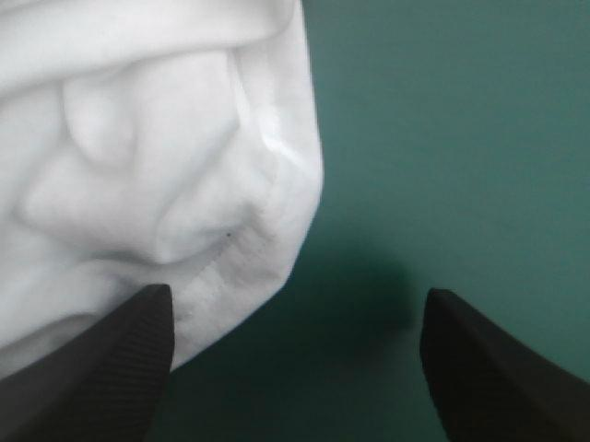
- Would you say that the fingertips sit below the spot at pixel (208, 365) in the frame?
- no
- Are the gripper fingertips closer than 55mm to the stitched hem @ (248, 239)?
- yes
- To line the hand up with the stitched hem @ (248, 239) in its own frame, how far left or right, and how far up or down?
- left by 13mm, then up by 21mm
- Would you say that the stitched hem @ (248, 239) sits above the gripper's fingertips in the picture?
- yes
